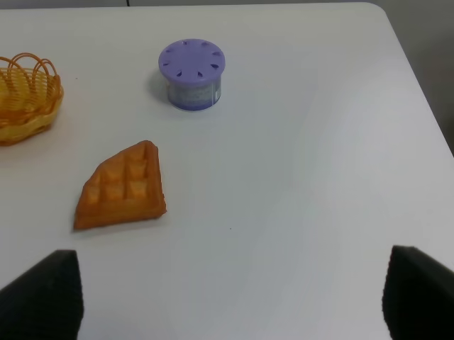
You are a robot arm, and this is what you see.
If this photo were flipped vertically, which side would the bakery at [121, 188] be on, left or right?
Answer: Left.
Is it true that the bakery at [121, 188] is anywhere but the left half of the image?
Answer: No.
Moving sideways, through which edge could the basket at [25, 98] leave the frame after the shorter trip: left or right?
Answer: Left.
